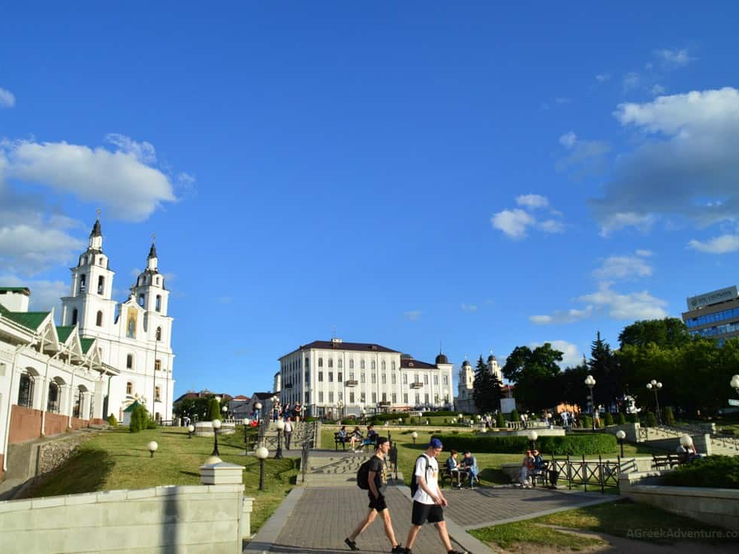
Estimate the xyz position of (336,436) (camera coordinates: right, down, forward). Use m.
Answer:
(-1.89, 9.00, 33.02)

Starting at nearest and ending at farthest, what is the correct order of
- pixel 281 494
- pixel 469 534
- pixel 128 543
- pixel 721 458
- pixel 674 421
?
pixel 128 543, pixel 469 534, pixel 721 458, pixel 281 494, pixel 674 421

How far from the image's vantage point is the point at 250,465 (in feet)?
80.4

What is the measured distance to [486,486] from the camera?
21.0 metres

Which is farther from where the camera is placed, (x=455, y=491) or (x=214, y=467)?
(x=455, y=491)

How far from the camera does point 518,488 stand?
1910 cm

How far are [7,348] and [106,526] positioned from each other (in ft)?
73.3

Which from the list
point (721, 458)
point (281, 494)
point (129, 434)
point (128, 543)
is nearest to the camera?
point (128, 543)

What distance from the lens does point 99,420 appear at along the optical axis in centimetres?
4403

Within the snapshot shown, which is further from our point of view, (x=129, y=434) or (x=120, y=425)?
(x=120, y=425)

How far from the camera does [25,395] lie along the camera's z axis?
31.1m

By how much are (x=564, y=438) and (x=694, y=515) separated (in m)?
22.2

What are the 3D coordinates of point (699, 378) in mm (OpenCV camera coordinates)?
(30375, 9346, 54897)

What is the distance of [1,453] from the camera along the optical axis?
26.9 m

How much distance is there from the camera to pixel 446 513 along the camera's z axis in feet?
47.3

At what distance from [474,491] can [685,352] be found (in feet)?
157

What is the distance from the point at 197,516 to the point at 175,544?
54 cm

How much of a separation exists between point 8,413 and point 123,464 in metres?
8.93

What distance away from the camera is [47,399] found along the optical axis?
1319 inches

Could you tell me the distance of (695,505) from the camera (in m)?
12.6

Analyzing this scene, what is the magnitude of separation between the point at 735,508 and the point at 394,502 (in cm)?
798

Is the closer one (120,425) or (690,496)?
(690,496)

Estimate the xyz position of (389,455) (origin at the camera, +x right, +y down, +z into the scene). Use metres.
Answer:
(0.82, 7.25, 23.84)
